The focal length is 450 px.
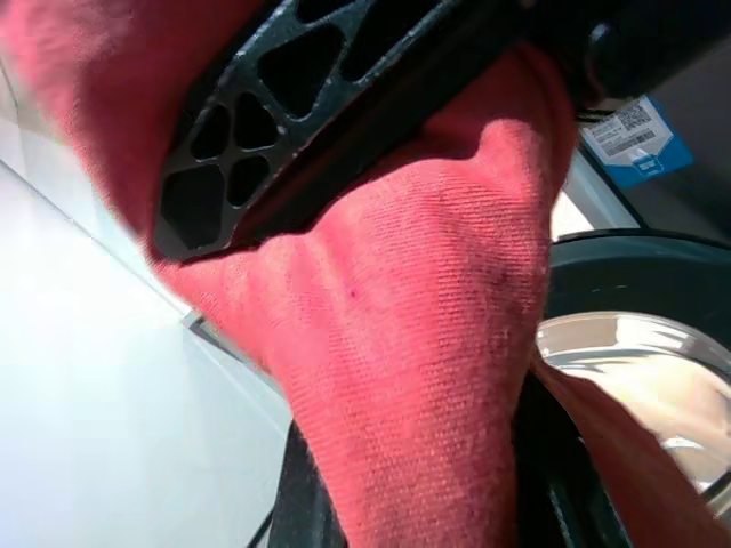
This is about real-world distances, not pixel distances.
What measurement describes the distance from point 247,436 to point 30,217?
106.6 centimetres

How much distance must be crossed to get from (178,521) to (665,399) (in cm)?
158.8

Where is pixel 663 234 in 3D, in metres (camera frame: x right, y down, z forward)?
(0.251, -0.036, 0.371)

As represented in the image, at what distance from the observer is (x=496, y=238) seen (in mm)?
64

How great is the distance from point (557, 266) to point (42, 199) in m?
1.721

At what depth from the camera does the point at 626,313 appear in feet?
1.223

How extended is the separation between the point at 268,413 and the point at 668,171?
1621 mm

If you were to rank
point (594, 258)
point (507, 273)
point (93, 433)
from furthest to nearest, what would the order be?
point (93, 433)
point (594, 258)
point (507, 273)

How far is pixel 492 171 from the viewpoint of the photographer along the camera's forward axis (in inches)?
2.59

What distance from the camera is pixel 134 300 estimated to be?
1.595 meters

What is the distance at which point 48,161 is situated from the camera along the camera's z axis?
1.586 m

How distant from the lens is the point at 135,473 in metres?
1.457

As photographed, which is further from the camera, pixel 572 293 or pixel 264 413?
pixel 264 413

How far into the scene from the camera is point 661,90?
1.085 feet

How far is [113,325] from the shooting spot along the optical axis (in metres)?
1.541

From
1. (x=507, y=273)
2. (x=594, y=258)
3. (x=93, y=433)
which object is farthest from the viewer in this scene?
(x=93, y=433)

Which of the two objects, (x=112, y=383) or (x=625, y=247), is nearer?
(x=625, y=247)

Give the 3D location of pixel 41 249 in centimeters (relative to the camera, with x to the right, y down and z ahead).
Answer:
(-106.6, -9.3, 148.8)

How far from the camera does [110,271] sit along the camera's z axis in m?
1.579

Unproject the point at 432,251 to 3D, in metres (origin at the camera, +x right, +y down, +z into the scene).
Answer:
(0.010, -0.004, 0.062)

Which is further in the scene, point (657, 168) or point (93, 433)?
point (93, 433)

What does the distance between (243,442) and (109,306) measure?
0.683 m

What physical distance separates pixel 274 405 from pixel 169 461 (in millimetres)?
414
